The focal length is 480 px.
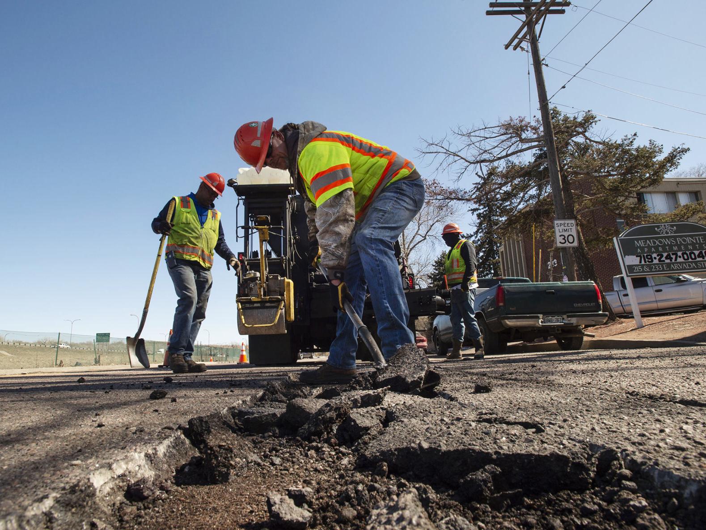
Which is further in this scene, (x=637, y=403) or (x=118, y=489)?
(x=637, y=403)

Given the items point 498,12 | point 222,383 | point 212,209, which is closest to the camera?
point 222,383

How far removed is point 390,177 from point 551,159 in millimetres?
11638

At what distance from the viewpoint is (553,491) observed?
1174 mm

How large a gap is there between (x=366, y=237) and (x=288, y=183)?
5079 millimetres

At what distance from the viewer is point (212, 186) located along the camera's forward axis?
591 cm

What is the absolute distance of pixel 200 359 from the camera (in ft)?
109

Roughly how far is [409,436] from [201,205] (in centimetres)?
505

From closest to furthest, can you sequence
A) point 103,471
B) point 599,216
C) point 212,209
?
point 103,471, point 212,209, point 599,216

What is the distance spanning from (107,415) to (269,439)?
34.1 inches

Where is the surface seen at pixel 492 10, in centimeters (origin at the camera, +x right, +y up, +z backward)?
(414, 753, -1438)

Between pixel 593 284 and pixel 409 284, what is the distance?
311 centimetres

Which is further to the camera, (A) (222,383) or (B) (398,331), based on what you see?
(A) (222,383)

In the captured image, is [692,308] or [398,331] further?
[692,308]

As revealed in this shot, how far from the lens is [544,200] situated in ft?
55.5

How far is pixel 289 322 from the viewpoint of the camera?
23.1 feet

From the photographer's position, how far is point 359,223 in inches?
137

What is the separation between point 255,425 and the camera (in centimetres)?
200

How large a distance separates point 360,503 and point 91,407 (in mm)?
1899

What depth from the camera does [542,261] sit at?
102 ft

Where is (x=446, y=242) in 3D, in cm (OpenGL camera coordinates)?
(150, 36, -783)

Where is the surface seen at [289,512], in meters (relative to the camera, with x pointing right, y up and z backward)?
(-0.15, -0.60, -1.18)

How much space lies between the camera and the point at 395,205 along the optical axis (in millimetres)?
3230
